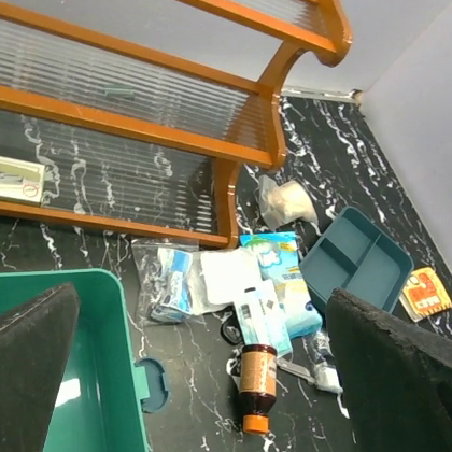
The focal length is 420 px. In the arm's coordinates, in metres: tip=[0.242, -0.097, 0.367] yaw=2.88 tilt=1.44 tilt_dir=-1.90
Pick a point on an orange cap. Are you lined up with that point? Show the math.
Orange cap: pixel (256, 425)
Where the gripper would land if lowered vertically: (55, 428)
Gap right in the picture ≈ 0.211 m
Gap up in the picture ≈ 0.011 m
Picture right, in the arm's axes = (cos(yaw), sin(yaw)) = (cos(2.88), sin(2.88)) = (-0.966, 0.259)
Picture up, in the arm's axes = (-sin(yaw), cos(yaw)) = (-0.259, -0.966)
Move = gap right × picture right + gap up × picture up = 0.211 × (-0.966, 0.259) + 0.011 × (-0.259, -0.966) = (-0.207, 0.044) m
Goal = tip + move = (0.242, -0.097) + (-0.207, 0.044) = (0.035, -0.053) m
Distance to move = √((-0.207)² + 0.044²) = 0.212 m
Lined up (within 0.02 m)? 0.212 ≥ 0.02, so no
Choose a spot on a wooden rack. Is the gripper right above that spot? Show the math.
Wooden rack: pixel (249, 138)
Where the gripper would land if lowered vertically: (55, 428)
Gap right in the picture ≈ 0.151 m
Gap up in the picture ≈ 0.323 m
Picture right, in the arm's axes = (cos(yaw), sin(yaw)) = (cos(2.88), sin(2.88)) = (-0.966, 0.259)
Picture up, in the arm's axes = (-sin(yaw), cos(yaw)) = (-0.259, -0.966)
Move = gap right × picture right + gap up × picture up = 0.151 × (-0.966, 0.259) + 0.323 × (-0.259, -0.966) = (-0.230, -0.273) m
Goal = tip + move = (0.242, -0.097) + (-0.230, -0.273) = (0.012, -0.370) m
Distance to move = √((-0.230)² + (-0.273)²) = 0.357 m
Lined up (within 0.02 m)? 0.357 ≥ 0.02, so no
